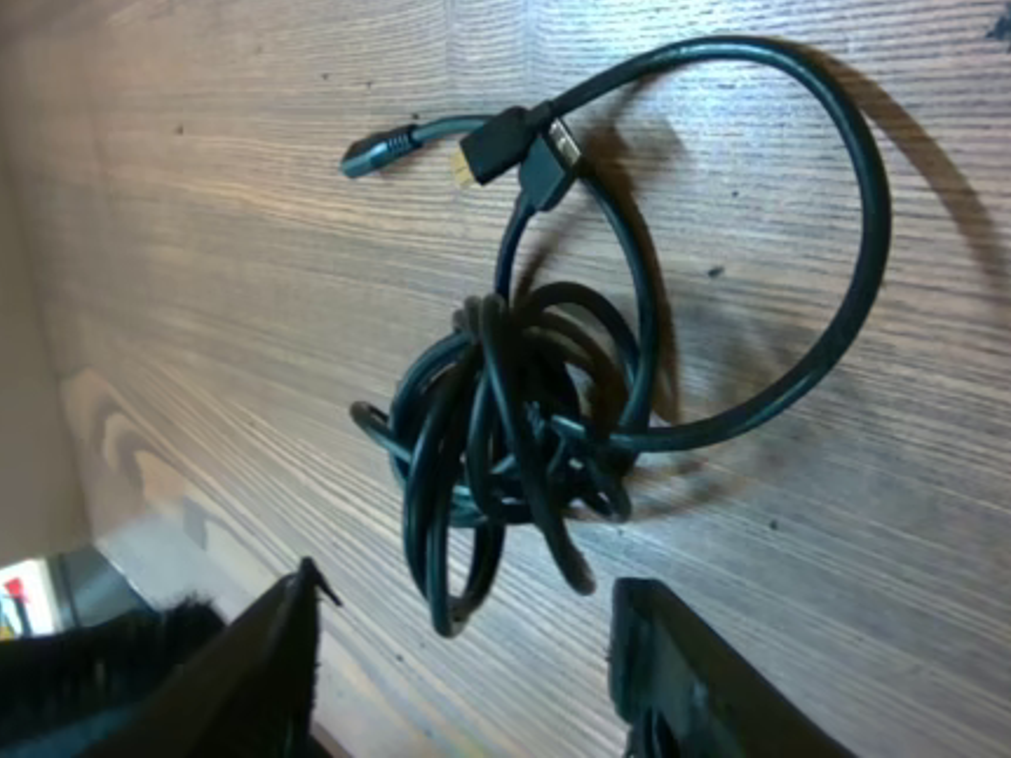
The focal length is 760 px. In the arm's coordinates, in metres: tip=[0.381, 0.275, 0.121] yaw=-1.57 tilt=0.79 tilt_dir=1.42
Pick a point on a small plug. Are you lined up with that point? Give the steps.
Small plug: pixel (385, 146)
Where the gripper would land if lowered straight down: (825, 382)
Error right in the picture ≈ -0.172 m
Error up in the picture ≈ 0.040 m
Picture right, in the arm's axes = (cos(yaw), sin(yaw)) = (cos(-1.57), sin(-1.57)) = (0.001, -1.000)
Picture up, in the arm's axes = (-sin(yaw), cos(yaw)) = (1.000, 0.001)
Move = error right × picture right + error up × picture up = -0.172 × (0.001, -1.000) + 0.040 × (1.000, 0.001) = (0.040, 0.172) m
Goal = tip + move = (0.381, 0.275) + (0.040, 0.172) = (0.421, 0.447) m
Length of the move = √(0.040² + 0.172²) = 0.177 m
Lined up (within 0.02 m)? 0.177 ≥ 0.02, so no
